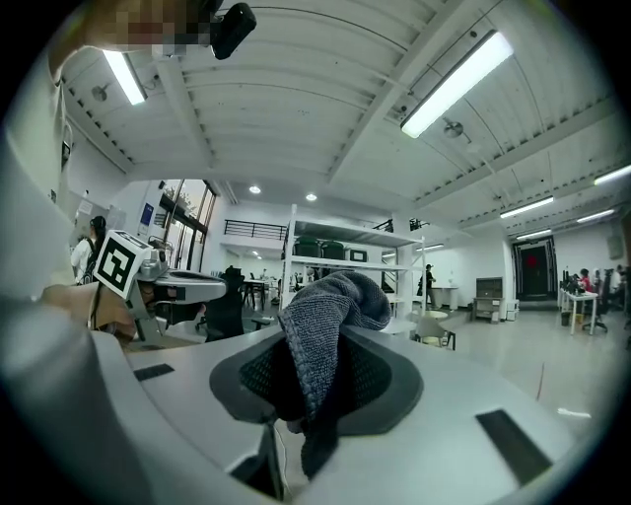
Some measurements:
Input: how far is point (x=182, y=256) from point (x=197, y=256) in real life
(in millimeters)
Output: Estimated: 1118 mm.
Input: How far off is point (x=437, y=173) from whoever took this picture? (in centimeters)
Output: Estimated at 181.5 cm.
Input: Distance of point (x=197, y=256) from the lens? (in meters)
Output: 5.350 m or so.
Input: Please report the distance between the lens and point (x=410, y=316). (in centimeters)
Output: Close to 213.6 cm.
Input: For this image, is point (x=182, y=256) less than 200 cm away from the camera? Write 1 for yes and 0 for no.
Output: 0
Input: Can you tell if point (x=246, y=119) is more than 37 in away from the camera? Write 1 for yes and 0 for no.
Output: 1
